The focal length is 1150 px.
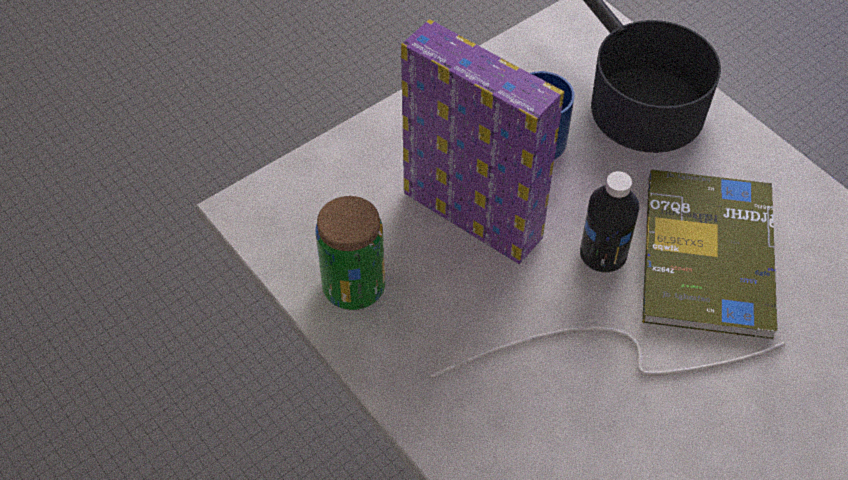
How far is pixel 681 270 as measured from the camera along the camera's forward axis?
1471mm

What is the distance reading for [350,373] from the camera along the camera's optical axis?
1.401m

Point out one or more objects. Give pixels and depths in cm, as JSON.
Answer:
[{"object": "bottle", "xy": [609, 224], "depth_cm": 140.9}, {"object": "book", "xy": [710, 254], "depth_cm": 148.6}]

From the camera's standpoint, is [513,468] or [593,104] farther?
[593,104]

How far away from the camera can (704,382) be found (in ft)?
4.575

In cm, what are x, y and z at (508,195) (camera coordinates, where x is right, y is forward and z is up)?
(10.4, 140.6, 5.5)

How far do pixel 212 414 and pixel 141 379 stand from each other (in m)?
0.161

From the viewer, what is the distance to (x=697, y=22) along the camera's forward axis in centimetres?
276.7

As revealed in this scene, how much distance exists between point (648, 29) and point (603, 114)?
0.148 meters

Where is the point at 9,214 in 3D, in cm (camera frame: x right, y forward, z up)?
(-87.3, 241.7, 5.4)

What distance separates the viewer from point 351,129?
163.7 centimetres

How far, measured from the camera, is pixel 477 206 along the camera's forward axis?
4.817 feet

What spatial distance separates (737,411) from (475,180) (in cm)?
42.2

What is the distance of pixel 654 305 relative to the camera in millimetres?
1439

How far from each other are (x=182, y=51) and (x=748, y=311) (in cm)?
168.9

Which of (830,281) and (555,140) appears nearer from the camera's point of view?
(555,140)

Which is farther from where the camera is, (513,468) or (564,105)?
(564,105)

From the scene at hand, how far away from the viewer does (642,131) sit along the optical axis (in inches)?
62.16
